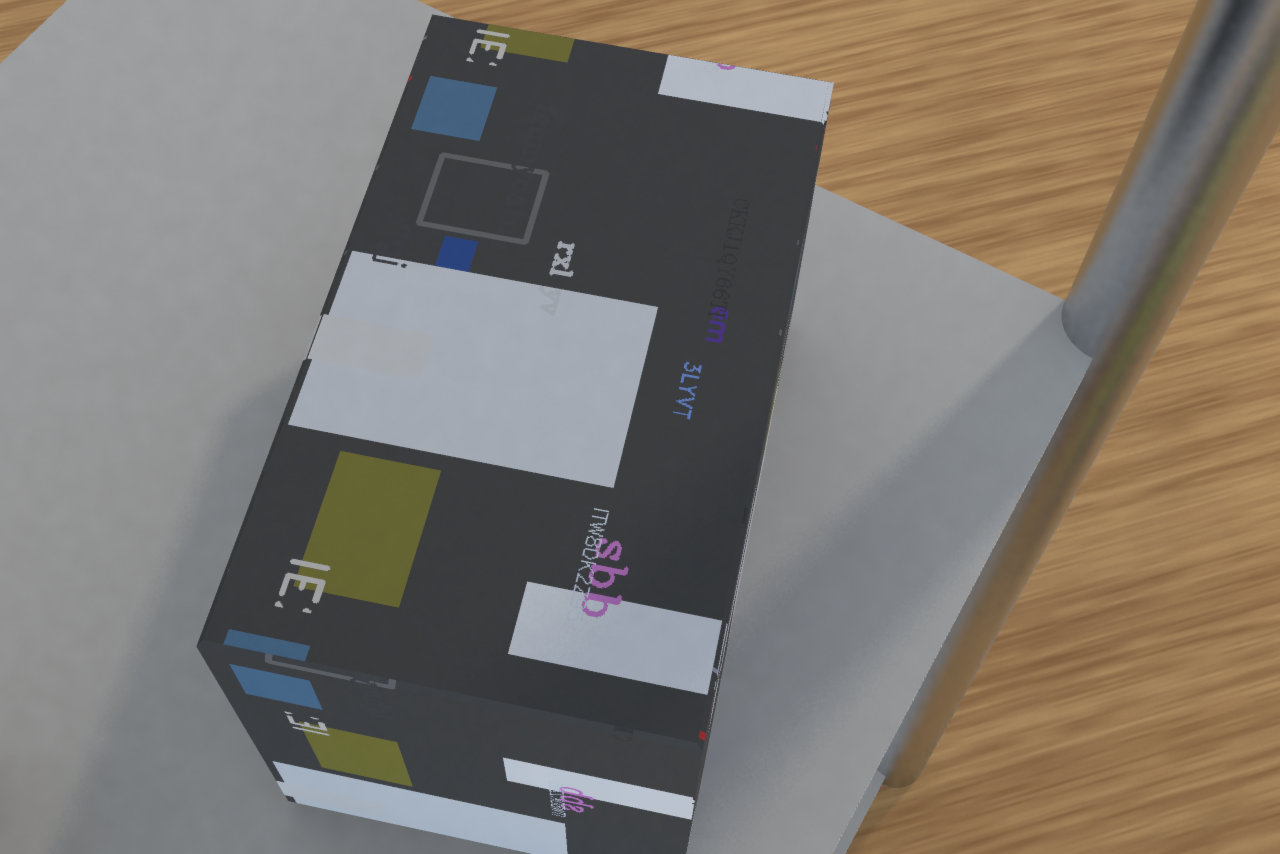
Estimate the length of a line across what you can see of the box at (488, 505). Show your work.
Real size ~ 13.5 cm
Endpoints: (425, 830), (580, 40)
Apparent size = sqrt((580 - 425)**2 + (830 - 40)**2) = 805 px
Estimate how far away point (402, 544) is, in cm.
22.0
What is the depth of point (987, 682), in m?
0.59
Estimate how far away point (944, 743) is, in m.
0.58
